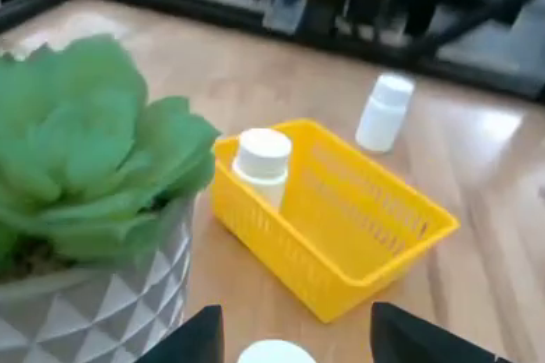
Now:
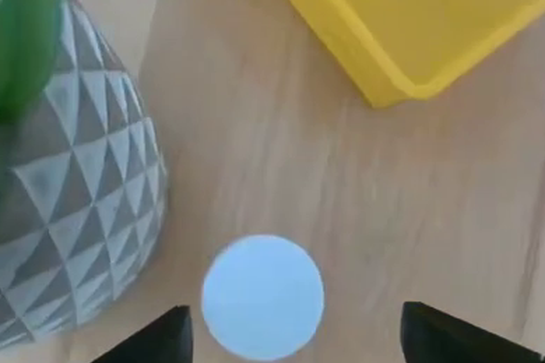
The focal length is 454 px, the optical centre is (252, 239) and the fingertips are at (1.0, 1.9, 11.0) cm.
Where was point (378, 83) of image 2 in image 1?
[327, 294]
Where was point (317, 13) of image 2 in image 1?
[282, 261]
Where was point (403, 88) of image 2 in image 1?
[348, 281]
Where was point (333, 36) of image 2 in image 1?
[293, 273]
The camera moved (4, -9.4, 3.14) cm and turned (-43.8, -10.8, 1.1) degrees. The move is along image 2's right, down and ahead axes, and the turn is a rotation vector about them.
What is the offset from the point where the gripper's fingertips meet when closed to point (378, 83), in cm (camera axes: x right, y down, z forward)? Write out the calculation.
Same point in image 1: (327, 294)
Lens distortion: small
With the camera's turn undone = (327, 294) rotated by (43.8, 10.8, -1.1) degrees = (452, -116)
Shift in y = -116 - 83 = -199 px
Pixels from centre = -116 - 239 = -355 px
Depth = (focal length * move down - pixels from centre * move ahead) / shift = (454 * (-9.4) - (-355) * 3.14) / (-199) = (-4267.6 - (-1114.7)) / (-199) = -3152.9 / (-199) = 15.8 cm
Right of the camera = (x - centre x) * depth / focal length = (378 - 252) * 15.8 / 454 = 4.4 cm
Down from the camera = (y - centre y) * depth / focal length = (83 - 239) * 15.8 / 454 = -5.4 cm
Offset = (right, down, depth) - fingertips = (4.4, -5.4, 15.8) - (1.0, 1.9, 11.0) = (3.4, -7.3, 4.8) cm
Between the fingers? no
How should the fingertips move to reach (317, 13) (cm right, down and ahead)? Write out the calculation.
Same point in image 1: (282, 261)
Lens distortion: small
With the camera's turn undone = (282, 261) rotated by (43.8, 10.8, -1.1) degrees = (397, -167)
Shift in y = -167 - 13 = -180 px
Pixels from centre = -167 - 239 = -406 px
Depth = (focal length * move down - pixels from centre * move ahead) / shift = (454 * (-9.4) - (-406) * 3.14) / (-180) = (-4267.6 - (-1274.84)) / (-180) = -2992.76 / (-180) = 16.6 cm
Right of the camera = (x - centre x) * depth / focal length = (317 - 252) * 16.6 / 454 = 2.4 cm
Down from the camera = (y - centre y) * depth / focal length = (13 - 239) * 16.6 / 454 = -8.3 cm
Offset = (right, down, depth) - fingertips = (2.4, -8.3, 16.6) - (1.0, 1.9, 11.0) = (1.4, -10.2, 5.6) cm
Between the fingers? no
